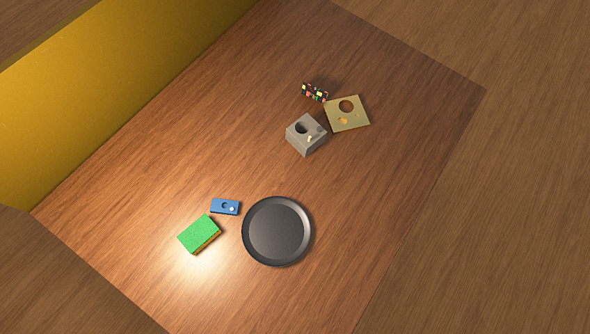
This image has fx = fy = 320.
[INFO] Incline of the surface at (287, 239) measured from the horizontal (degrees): 0 degrees
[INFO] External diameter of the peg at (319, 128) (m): 0.017 m
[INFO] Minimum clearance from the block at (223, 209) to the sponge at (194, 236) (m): 0.012 m
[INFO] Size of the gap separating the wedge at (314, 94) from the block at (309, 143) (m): 0.095 m
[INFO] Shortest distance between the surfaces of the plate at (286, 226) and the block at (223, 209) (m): 0.020 m
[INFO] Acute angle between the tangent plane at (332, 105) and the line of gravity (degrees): 90 degrees
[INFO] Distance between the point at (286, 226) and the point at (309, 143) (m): 0.246 m
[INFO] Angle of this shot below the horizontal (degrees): 68 degrees
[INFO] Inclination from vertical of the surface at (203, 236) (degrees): 89 degrees
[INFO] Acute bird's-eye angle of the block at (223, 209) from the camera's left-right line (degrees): 6 degrees
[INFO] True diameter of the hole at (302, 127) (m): 0.043 m
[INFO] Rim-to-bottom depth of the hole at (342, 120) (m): 0.011 m
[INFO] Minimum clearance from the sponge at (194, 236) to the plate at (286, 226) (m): 0.054 m
